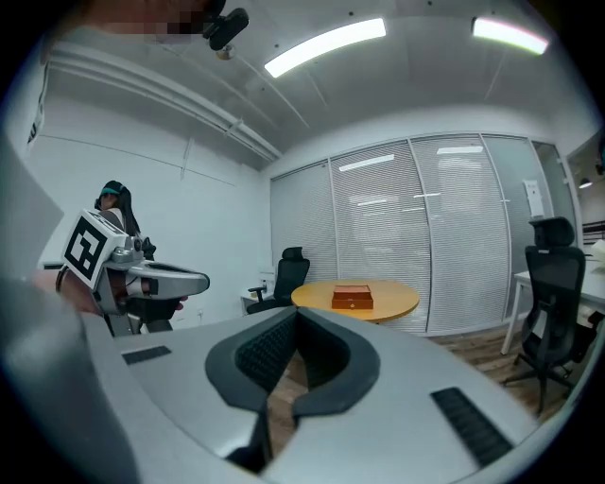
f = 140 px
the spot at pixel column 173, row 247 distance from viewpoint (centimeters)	130
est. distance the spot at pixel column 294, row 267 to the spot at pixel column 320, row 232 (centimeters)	59
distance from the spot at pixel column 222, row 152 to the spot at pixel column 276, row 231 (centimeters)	156
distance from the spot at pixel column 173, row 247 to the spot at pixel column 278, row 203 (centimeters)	163
